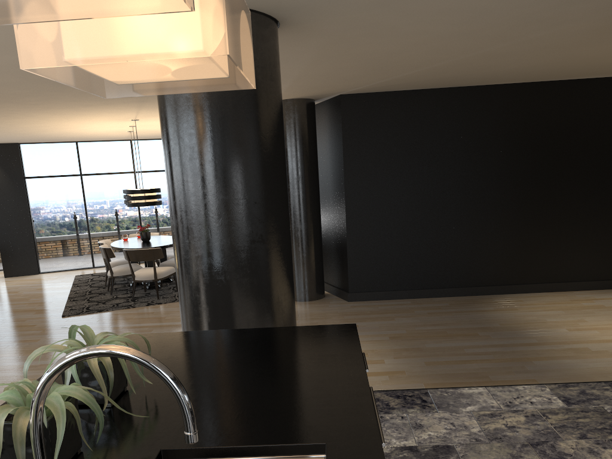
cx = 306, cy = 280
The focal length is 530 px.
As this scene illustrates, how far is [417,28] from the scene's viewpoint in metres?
3.83

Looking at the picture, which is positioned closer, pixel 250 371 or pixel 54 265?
pixel 250 371

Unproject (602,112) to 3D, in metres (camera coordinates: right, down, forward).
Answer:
(3.76, -2.13, 6.70)

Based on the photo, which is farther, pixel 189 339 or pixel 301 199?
pixel 301 199

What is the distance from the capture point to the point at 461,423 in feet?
10.4

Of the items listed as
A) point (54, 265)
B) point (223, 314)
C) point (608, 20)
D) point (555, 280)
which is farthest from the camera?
point (54, 265)

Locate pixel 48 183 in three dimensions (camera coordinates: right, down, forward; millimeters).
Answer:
(-5447, -2051, 11169)

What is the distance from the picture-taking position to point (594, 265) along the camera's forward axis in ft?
23.2

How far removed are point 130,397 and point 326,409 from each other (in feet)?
2.11

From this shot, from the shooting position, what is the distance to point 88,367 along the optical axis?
161cm

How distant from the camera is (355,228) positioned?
7.09m

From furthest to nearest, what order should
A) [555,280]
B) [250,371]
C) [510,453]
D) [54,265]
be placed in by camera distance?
1. [54,265]
2. [555,280]
3. [510,453]
4. [250,371]

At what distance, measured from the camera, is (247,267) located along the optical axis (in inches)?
133

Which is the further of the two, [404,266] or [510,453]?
[404,266]

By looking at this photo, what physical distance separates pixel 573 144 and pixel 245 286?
541cm

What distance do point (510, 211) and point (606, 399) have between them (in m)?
4.05

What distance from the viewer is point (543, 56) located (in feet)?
16.8

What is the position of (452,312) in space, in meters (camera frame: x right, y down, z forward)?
(1.79, 0.39, 6.44)

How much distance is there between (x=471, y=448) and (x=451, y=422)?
1.02 feet

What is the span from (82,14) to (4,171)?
11454mm

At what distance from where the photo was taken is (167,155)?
3.23 meters

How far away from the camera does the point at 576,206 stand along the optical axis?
693cm

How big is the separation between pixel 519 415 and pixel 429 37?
289 centimetres
